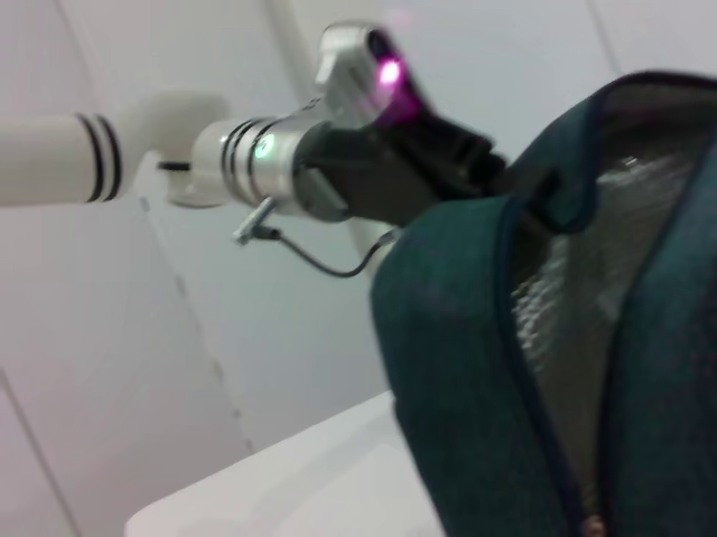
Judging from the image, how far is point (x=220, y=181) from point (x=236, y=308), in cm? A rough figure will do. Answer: 73
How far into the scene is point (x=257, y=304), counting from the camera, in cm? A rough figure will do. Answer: 116
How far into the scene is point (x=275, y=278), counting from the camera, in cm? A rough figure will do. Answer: 116
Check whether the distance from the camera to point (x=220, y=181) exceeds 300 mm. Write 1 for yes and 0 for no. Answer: 1
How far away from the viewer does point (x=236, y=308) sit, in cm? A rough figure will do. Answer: 115
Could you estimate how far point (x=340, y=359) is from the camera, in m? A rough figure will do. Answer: 1.19
